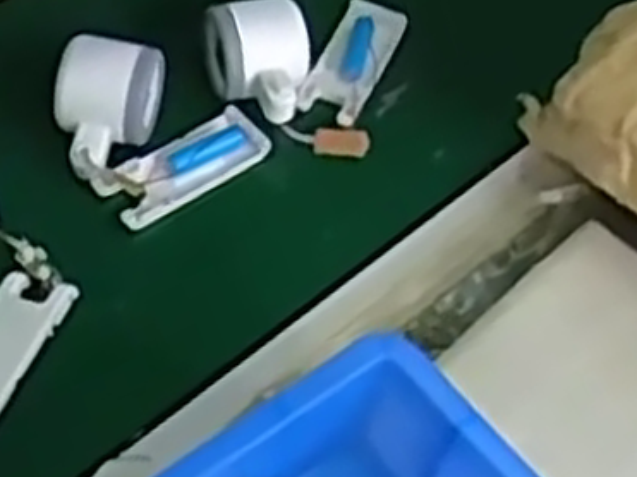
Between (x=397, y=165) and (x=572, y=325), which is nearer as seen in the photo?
(x=572, y=325)

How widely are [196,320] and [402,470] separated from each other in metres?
0.16

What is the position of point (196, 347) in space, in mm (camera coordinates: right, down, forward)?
(-70, 62, 725)

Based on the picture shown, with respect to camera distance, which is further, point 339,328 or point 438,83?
point 438,83

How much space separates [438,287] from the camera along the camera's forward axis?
0.72 m

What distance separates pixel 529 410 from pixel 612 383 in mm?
45

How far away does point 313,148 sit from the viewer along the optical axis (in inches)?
30.35

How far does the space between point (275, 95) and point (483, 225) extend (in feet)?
0.47

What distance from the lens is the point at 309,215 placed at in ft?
2.45

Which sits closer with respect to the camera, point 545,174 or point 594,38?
point 594,38

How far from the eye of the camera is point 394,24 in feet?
2.70

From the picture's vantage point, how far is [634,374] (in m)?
0.68

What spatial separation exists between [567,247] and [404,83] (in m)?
0.17

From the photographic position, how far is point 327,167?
767 mm

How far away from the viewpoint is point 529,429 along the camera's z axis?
0.68 m

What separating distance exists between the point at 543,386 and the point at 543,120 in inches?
5.85

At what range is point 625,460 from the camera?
0.67m

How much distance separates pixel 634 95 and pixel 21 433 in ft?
1.36

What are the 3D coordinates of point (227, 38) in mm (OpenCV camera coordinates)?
(-54, -119, 754)

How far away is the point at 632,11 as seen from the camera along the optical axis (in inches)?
26.68

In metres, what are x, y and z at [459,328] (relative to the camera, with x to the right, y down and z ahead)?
(0.076, 0.049, 0.701)
